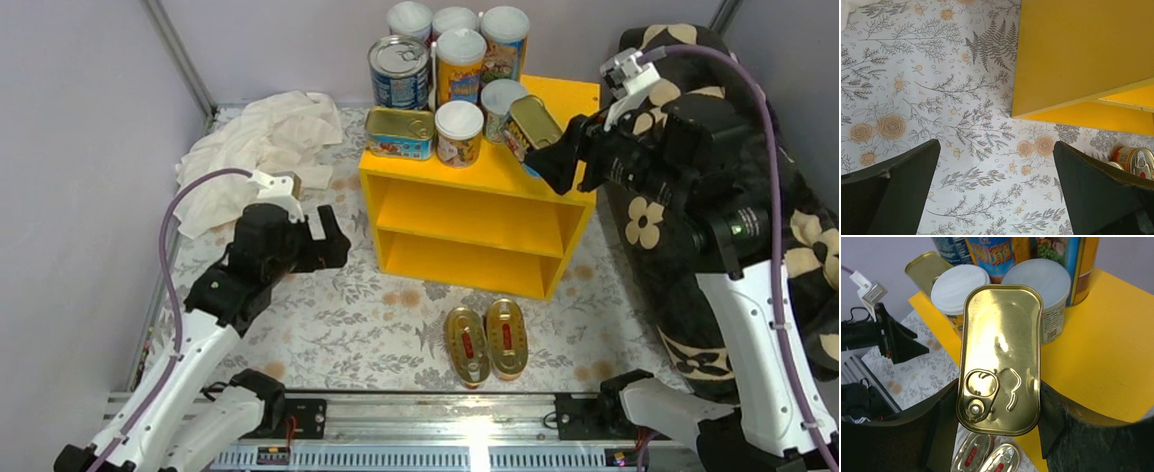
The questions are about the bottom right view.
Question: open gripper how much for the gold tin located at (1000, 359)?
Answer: Roughly 5.2 centimeters

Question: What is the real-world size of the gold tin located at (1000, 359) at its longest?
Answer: Roughly 10.0 centimeters

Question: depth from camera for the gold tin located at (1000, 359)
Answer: Roughly 12.7 centimeters

